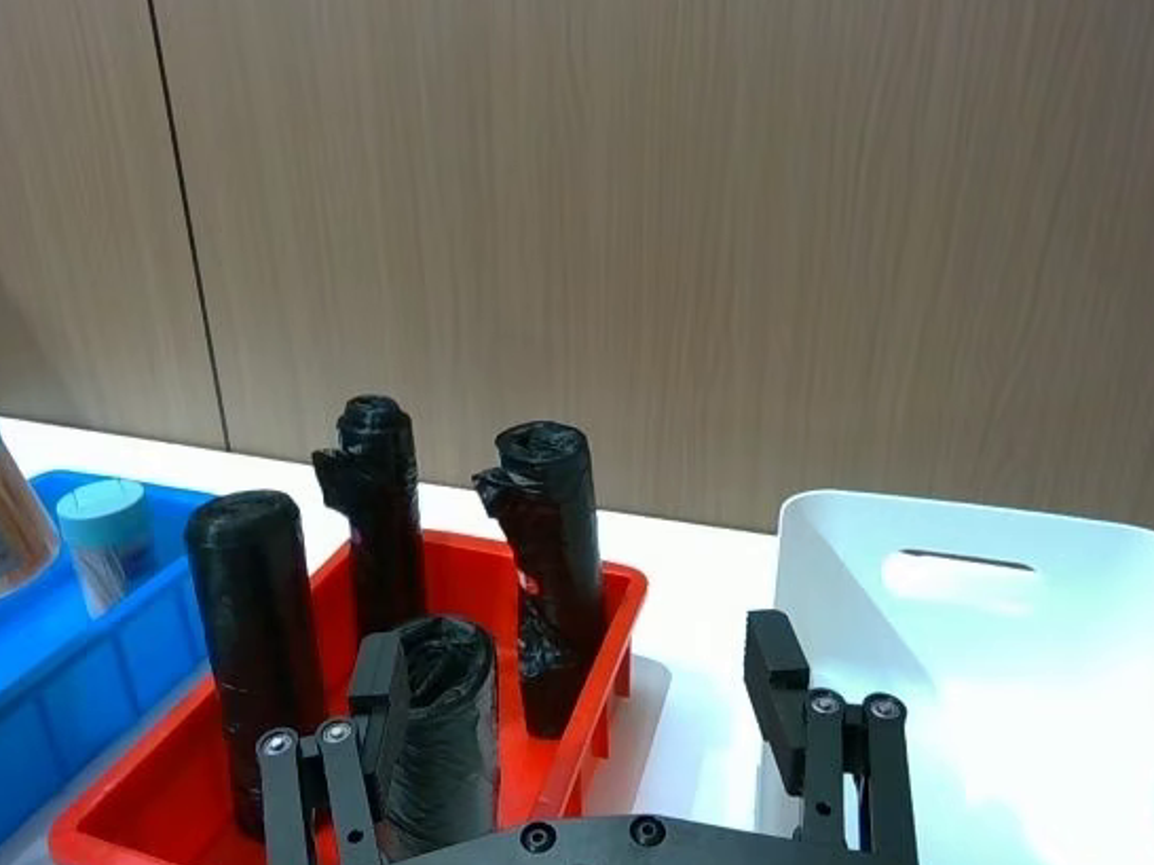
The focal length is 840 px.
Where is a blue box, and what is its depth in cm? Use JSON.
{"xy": [13, 690], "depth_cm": 36.6}
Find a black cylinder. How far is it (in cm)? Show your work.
Location: (248, 553)
Endpoints: (211, 670), (318, 654)
Size in the image = √((318 − 211)² + (670 − 654)²) = 108 px
True size ≈ 4.3 cm
Distance = focal length × true size / size in the image = 840 × 4.3 / 108 = 33.4 cm
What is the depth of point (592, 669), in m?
0.39
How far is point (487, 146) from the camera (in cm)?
58.5
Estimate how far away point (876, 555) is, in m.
0.45
